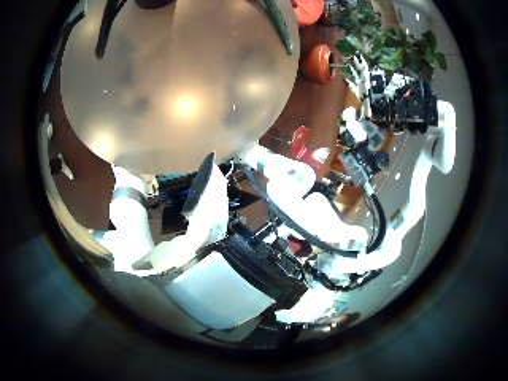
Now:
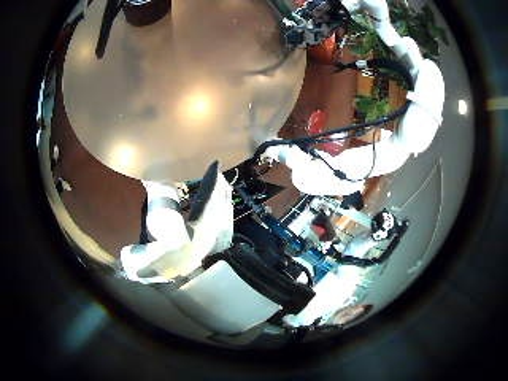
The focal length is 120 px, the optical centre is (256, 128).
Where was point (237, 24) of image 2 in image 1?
[235, 26]
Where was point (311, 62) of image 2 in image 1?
[302, 78]
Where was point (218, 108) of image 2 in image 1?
[201, 104]
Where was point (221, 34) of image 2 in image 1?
[218, 32]
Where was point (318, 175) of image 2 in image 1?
[295, 189]
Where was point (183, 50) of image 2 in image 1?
[178, 39]
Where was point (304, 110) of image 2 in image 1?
[288, 123]
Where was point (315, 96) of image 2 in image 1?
[302, 109]
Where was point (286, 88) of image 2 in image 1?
[273, 96]
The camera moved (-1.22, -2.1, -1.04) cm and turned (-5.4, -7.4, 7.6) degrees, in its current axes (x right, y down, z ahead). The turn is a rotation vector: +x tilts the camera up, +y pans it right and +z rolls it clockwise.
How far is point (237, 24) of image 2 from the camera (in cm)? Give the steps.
In image 1: (235, 26)
Lens distortion: too large to triangulate
Depth by eye ≈ 27.4 cm
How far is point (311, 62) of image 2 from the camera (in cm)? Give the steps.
In image 1: (302, 78)
Lens distortion: too large to triangulate
Depth by eye ≈ 176.1 cm
